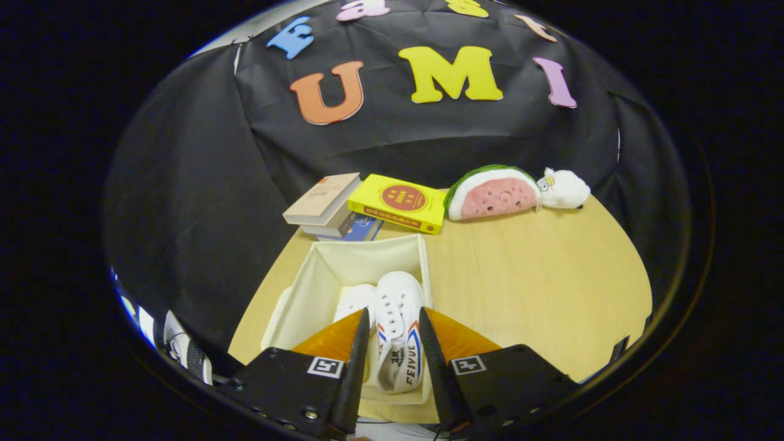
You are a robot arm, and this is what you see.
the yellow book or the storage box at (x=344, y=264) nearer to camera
I'd say the storage box.
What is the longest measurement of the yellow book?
It comes to about 0.262 metres.
